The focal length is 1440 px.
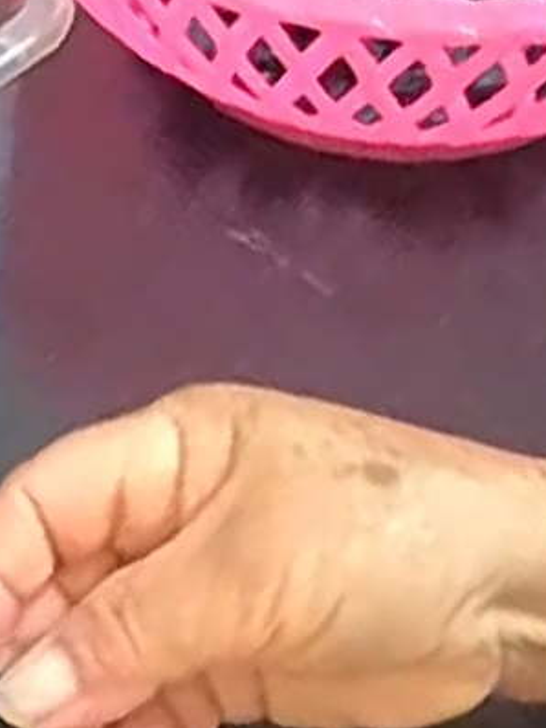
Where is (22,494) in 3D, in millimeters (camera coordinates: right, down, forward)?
(-47, 24, 279)

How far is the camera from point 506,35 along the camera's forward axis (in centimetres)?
34.7

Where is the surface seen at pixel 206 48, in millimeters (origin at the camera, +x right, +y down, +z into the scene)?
(-19, -87, 394)

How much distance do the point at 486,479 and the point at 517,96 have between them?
145 mm

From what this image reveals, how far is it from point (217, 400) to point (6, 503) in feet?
0.145

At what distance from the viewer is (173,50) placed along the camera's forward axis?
1.333 ft

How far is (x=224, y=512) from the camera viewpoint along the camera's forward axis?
0.882ft

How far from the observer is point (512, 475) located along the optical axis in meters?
0.282

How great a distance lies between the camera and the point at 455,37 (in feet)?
1.136

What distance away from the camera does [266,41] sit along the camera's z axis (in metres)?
0.373

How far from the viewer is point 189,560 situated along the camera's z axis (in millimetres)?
267

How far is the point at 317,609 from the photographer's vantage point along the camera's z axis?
263 mm

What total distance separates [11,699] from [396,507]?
7.7cm

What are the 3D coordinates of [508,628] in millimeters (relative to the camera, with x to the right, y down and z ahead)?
(45, 50, 281)

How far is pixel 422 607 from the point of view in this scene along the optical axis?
26.7 centimetres

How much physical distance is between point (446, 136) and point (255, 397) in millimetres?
161
